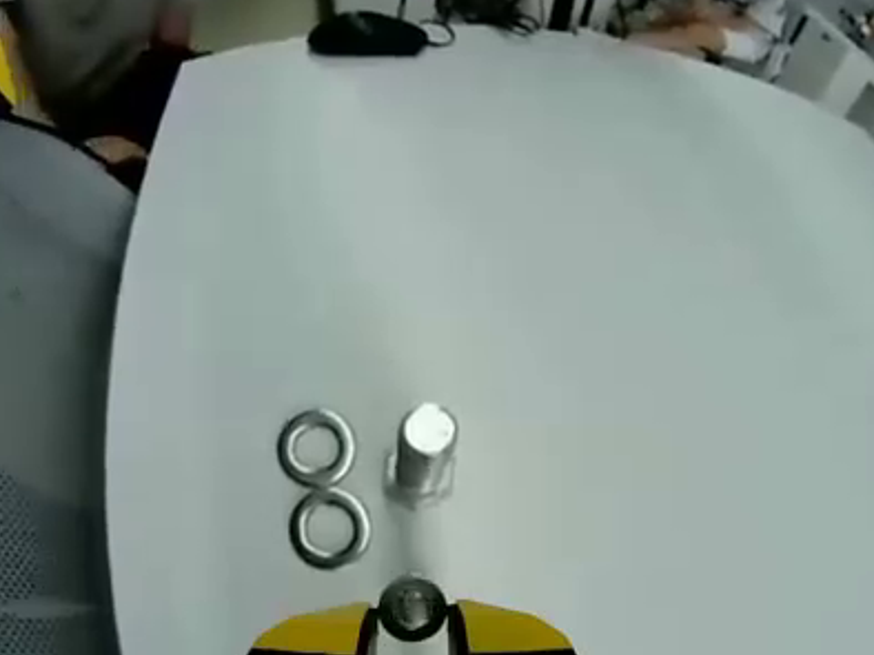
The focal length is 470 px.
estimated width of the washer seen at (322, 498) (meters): 0.036
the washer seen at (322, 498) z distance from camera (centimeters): 20.6
